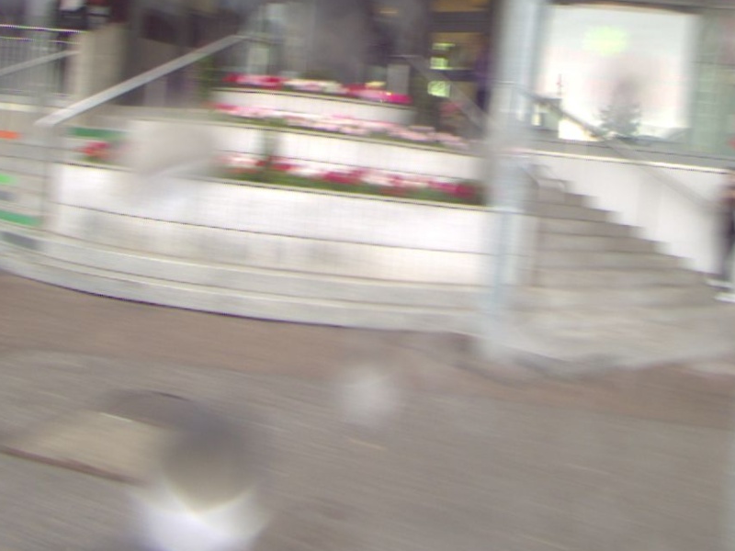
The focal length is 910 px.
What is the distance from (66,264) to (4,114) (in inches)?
222

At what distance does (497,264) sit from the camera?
24.0 feet

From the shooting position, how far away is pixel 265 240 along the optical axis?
840cm

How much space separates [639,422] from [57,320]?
14.9 feet

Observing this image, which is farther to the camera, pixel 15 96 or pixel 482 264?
pixel 15 96

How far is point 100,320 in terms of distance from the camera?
7386 mm

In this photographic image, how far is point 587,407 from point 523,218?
9.50 ft

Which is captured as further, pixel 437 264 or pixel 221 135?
pixel 221 135

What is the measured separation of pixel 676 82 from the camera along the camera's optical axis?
1246 cm

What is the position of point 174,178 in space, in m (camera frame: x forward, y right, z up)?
(8.59, -1.81, 0.89)

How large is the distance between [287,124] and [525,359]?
356 centimetres

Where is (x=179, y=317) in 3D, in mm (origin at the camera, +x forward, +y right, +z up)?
(7731, -1574, -335)

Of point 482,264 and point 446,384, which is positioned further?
point 482,264

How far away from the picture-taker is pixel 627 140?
12740 millimetres

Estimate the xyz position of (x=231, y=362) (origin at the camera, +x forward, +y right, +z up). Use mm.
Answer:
(6628, -978, -599)

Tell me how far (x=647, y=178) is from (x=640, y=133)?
63 centimetres

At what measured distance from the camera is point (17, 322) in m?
7.16

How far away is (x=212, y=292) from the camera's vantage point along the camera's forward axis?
809 centimetres

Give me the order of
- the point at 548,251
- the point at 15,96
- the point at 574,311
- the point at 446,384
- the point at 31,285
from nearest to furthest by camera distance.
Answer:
the point at 446,384 < the point at 31,285 < the point at 574,311 < the point at 548,251 < the point at 15,96

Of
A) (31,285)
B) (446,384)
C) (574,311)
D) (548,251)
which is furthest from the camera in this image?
(548,251)

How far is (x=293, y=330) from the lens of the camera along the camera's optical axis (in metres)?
7.68

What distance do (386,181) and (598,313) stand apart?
257 cm

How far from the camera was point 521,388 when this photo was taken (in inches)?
272
